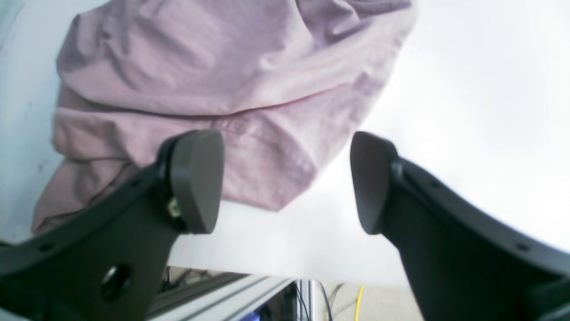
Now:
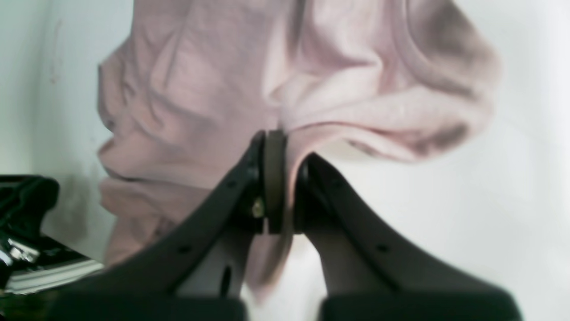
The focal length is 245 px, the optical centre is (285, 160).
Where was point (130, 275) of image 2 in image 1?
on the gripper
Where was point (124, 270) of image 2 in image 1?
on the gripper
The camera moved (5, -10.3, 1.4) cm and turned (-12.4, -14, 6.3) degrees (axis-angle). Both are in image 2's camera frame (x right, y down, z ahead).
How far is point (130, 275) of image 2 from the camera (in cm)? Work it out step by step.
Same point in image 1: it moves with the camera, so can't triangulate
Depth by eye ~ 5.1 cm
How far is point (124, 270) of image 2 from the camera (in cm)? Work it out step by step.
Same point in image 1: it moves with the camera, so can't triangulate
Depth by eye ~ 5.2 cm
